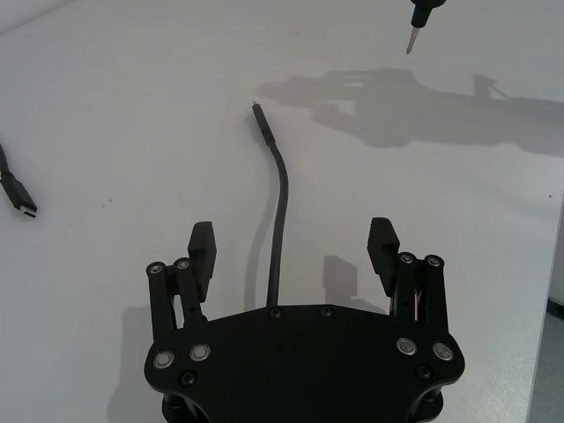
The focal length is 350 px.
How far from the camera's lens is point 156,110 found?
26.9 cm

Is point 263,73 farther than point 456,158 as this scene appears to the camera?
Yes

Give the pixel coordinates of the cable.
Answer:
(280,212)

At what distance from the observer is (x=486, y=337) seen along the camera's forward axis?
6.35 inches

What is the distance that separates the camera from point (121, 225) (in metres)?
0.204

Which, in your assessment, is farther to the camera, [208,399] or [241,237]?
[241,237]

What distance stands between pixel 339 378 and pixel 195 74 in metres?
0.281

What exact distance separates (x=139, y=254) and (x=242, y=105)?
14.3 centimetres

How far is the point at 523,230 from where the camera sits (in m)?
0.198

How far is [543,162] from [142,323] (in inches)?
10.49

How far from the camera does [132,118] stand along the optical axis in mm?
264

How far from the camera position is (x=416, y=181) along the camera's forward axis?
8.73 inches

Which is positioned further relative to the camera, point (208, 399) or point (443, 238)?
point (443, 238)

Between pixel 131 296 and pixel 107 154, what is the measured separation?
0.374 feet

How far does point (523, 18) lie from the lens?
0.360 metres

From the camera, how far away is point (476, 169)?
227 millimetres

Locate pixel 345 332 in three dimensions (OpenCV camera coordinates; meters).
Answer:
(0.019, 0.036, 0.104)

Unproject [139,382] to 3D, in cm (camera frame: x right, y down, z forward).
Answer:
(-6.2, 7.5, 15.2)
